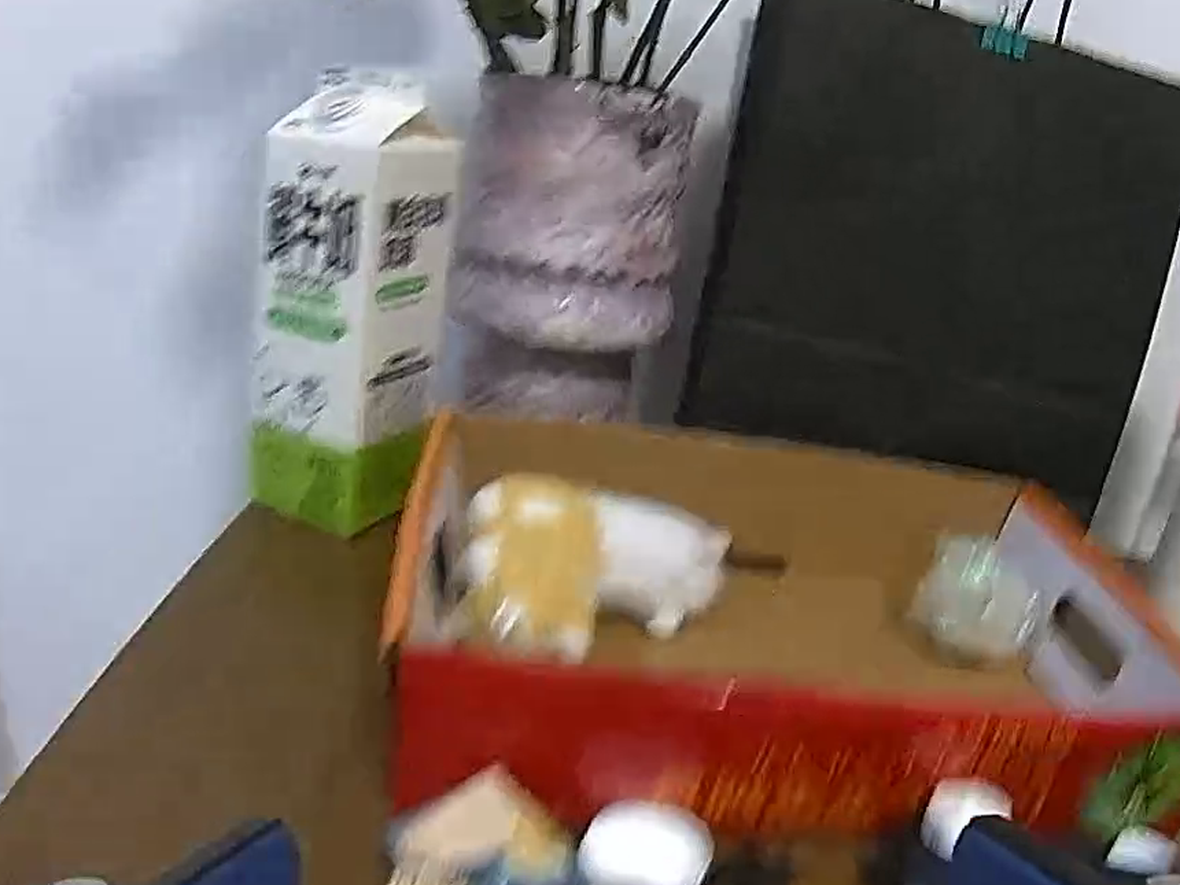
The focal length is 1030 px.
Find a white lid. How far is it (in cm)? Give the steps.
Position in the image: (644, 852)
Edge pixels: (584, 836), (707, 868)
Span in pixels = sqrt((707 - 584)**2 + (868 - 836)**2) = 127 px
True span ~ 4.1 cm
Distance from the camera = focal length * true span / span in pixels = 1030 * 4.1 / 127 = 33.3 cm
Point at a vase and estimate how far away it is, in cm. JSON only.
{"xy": [575, 170], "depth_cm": 50.5}
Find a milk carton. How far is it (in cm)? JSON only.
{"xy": [362, 177], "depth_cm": 43.4}
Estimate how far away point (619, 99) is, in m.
0.49
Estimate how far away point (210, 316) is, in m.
0.68
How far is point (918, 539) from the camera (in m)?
0.56
